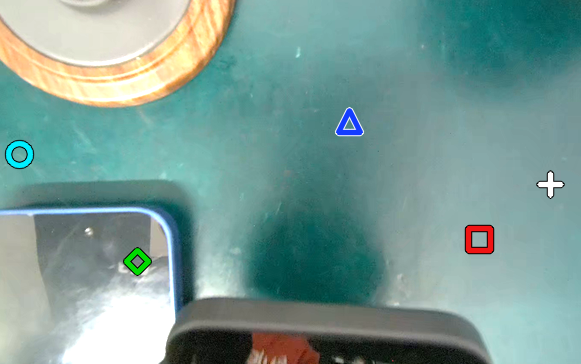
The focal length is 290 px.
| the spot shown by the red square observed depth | 11.7 cm |
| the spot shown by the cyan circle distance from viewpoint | 12.0 cm |
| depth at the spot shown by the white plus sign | 11.4 cm |
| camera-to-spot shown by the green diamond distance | 11.1 cm |
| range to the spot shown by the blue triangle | 11.5 cm |
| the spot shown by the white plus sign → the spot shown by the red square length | 3.8 cm |
